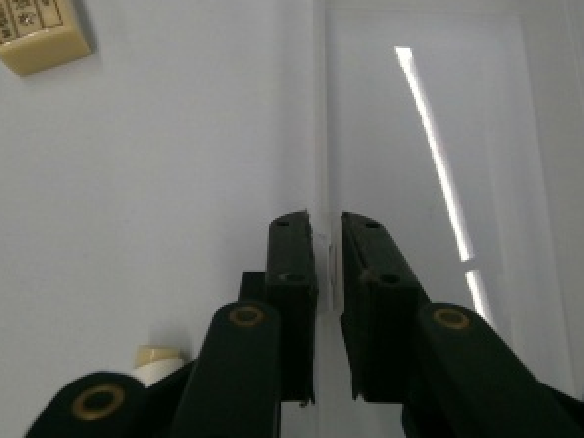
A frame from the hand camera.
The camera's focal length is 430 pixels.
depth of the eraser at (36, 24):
0.116 m.
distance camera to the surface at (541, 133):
0.131 m.
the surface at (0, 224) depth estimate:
0.116 m.
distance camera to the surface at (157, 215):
0.119 m.
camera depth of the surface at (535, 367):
0.109 m.
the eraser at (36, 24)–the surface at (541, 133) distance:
0.150 m.
